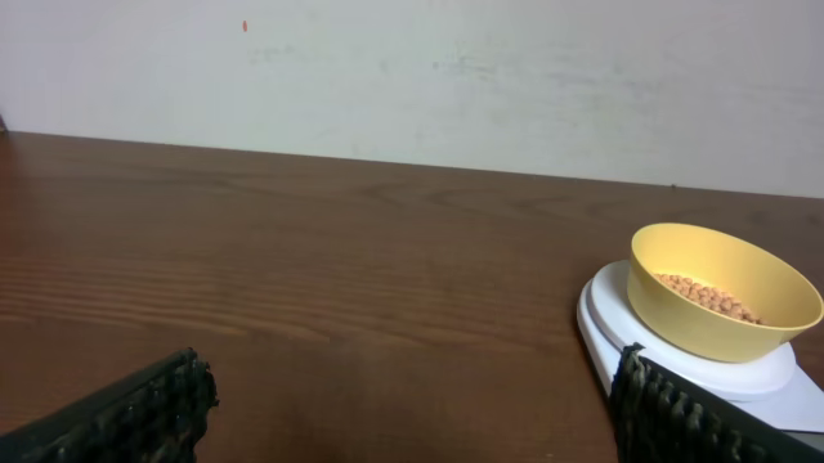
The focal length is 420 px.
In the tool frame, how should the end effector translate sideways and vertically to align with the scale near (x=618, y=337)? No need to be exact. The alignment correction needed for the scale near (x=618, y=337) in the tool frame is 145 mm to the right and 126 mm down.
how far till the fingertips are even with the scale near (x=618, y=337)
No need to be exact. Along the gripper's pointing direction, the scale near (x=618, y=337) lies ahead of the fingertips by 163 mm.
